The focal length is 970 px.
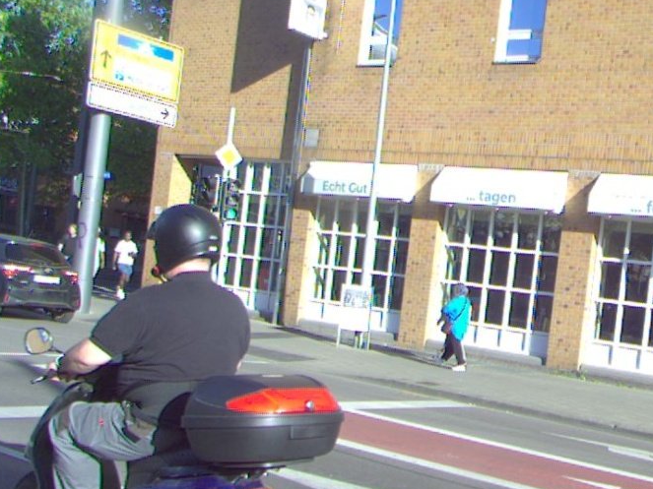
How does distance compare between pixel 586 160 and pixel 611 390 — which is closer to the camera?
pixel 611 390

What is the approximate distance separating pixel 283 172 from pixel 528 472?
16.9 m

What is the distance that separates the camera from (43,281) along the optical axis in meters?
19.7

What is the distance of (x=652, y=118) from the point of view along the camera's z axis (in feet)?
58.8

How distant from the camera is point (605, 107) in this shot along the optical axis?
18652 millimetres

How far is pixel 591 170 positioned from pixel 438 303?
4621 millimetres

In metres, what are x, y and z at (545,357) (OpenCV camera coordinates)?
(4.41, 2.19, 19.28)

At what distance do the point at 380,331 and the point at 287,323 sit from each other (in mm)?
18489

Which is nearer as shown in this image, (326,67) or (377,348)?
(377,348)

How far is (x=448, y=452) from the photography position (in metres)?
9.71

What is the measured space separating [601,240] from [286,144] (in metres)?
9.11

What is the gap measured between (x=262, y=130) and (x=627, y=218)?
10752 mm

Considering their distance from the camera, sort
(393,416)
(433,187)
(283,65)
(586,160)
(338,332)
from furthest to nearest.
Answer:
(283,65)
(338,332)
(433,187)
(586,160)
(393,416)

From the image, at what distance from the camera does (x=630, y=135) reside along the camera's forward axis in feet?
59.7

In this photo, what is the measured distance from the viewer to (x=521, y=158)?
19.9 metres

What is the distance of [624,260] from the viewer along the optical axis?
21018 millimetres

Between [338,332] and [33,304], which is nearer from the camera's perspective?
[33,304]

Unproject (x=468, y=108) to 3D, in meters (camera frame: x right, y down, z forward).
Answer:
(3.06, -2.83, 20.94)

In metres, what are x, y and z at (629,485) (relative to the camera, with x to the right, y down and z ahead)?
(2.84, 2.20, 8.76)

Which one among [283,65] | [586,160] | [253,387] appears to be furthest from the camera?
[283,65]

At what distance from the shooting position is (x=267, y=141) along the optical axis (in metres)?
25.3

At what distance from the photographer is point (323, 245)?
24.3 metres

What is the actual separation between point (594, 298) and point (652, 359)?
1.71 m
